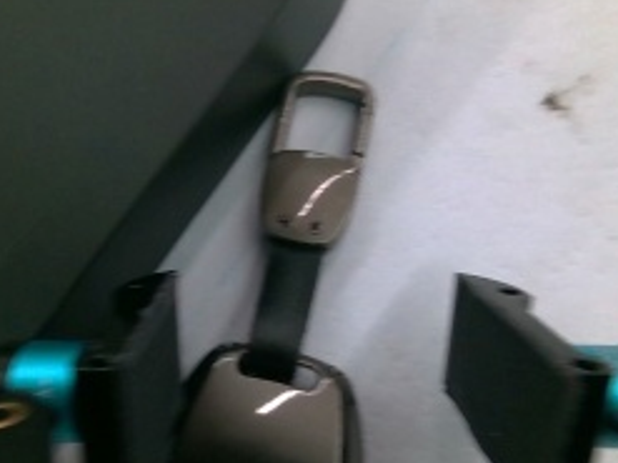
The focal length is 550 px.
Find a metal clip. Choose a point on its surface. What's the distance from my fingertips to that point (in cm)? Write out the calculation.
Where the fingertips would meet: pixel (309, 323), depth ≈ 11.4 cm
Metal clip: pixel (311, 178), depth ≈ 11.7 cm
Ahead = object depth − fingertip depth = 11.7 − 11.4 = 0.3 cm
Right of the fingertips ≈ 0.1 cm
Down from the fingertips ≈ -3.1 cm
Total distance = √(ahead² + right² + down²) = √(0.3² + 0.1² + (-3.1)²) = 3.1 cm
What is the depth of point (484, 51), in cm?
12.9
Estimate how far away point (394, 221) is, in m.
0.122
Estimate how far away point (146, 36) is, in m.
0.134
